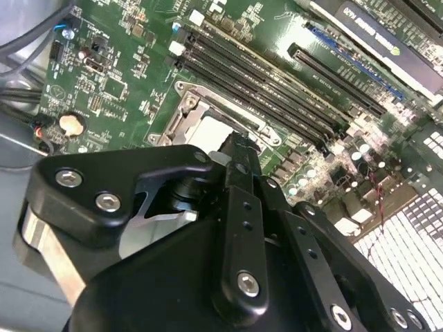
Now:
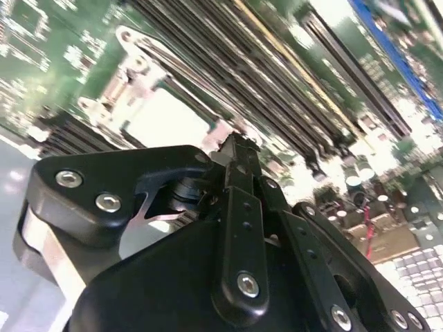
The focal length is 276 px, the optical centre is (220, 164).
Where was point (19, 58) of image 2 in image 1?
[108, 115]
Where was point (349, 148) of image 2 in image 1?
[346, 131]
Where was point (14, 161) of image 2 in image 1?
hidden
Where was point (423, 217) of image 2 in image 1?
[415, 172]
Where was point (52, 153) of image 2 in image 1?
hidden
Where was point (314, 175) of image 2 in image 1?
[326, 156]
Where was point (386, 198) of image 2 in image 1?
[384, 164]
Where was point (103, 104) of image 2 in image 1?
[167, 136]
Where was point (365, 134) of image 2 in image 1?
[354, 119]
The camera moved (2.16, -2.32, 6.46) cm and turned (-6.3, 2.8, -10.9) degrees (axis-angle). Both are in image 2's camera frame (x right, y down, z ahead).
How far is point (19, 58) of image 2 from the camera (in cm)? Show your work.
Same point in image 1: (108, 115)
Lens distortion: small
With the camera's turn undone = (108, 115) rotated by (6.3, -2.8, 10.9) degrees = (103, 59)
Parallax in x = 103 - 19 = 84 px
Pixels from centre = 103 - 220 = -117 px
Depth = (focal length × move right - pixels from centre × move ahead) / parallax = (276 × 2.16 - (-117) × 6.46) / 84 = (596.16 - (-755.82)) / 84 = 1351.98 / 84 = 16.1 cm
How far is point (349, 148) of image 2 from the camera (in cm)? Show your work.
Same point in image 1: (346, 131)
Lens distortion: small
With the camera's turn undone = (346, 131) rotated by (6.3, -2.8, 10.9) degrees = (339, 124)
Parallax in y = 124 - 148 = -24 px
Pixels from centre = 124 - 164 = -40 px
Depth = (focal length × move down - pixels from centre × move ahead) / parallax = (276 × (-2.32) - (-40) × 6.46) / (-24) = (-640.32 - (-258.4)) / (-24) = -381.92 / (-24) = 15.9 cm
